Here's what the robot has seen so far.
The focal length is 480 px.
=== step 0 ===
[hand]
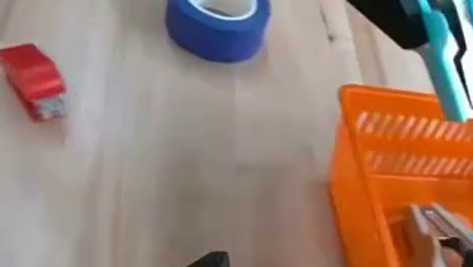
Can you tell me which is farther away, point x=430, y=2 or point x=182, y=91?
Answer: Point x=182, y=91.
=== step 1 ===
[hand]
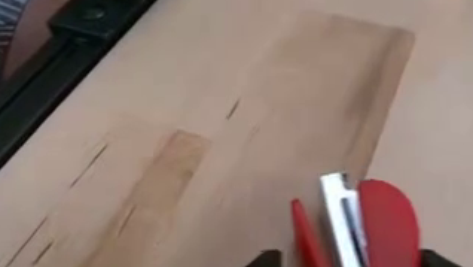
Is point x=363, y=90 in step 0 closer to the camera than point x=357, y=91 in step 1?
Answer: No.
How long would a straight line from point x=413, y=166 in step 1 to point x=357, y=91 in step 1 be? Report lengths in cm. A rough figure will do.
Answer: 3 cm.
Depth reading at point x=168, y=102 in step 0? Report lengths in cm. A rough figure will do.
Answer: 27 cm.
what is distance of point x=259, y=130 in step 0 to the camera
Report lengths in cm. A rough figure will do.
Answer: 27 cm.
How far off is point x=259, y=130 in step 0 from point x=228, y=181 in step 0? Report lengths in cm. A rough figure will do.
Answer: 4 cm.
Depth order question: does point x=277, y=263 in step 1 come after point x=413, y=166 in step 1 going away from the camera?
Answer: No.
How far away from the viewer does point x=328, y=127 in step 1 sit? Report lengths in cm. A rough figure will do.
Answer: 13 cm.
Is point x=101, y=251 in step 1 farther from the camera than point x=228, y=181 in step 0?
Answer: No.
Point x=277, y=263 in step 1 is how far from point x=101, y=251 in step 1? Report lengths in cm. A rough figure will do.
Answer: 4 cm.
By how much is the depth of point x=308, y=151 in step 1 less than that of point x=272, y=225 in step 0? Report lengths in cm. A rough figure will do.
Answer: 11 cm.
